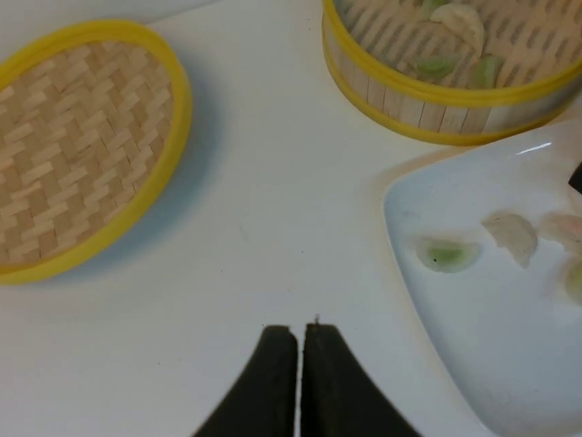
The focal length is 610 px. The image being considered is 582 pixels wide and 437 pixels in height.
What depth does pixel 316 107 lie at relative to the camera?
1.895ft

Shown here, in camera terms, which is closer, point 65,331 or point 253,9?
point 65,331

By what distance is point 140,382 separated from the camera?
0.472 metres

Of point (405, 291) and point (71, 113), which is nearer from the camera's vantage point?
point (405, 291)

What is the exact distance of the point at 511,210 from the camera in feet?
1.696

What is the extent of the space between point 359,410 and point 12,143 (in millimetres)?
551

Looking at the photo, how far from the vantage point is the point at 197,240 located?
0.522 metres

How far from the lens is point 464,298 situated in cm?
48.5

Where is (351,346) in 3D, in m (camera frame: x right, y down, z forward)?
(0.047, 0.100, 0.477)

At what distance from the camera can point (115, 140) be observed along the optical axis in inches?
20.64

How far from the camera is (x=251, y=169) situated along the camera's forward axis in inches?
21.68

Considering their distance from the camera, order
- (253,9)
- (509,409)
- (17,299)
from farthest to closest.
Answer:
(253,9)
(17,299)
(509,409)

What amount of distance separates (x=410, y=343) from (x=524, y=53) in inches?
11.39

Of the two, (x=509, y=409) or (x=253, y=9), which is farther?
(x=253, y=9)

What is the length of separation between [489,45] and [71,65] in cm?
39.0

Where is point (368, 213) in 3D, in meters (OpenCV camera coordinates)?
(0.067, -0.004, 0.527)

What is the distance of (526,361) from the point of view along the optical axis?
1.516ft

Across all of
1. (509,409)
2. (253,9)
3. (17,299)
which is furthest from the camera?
(253,9)

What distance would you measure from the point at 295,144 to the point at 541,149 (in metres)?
0.216

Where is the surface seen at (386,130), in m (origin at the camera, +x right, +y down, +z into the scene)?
(0.088, -0.081, 0.563)

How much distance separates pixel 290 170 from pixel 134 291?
171mm

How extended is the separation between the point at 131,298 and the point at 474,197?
11.83 inches

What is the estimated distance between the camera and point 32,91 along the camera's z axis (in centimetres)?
57.7
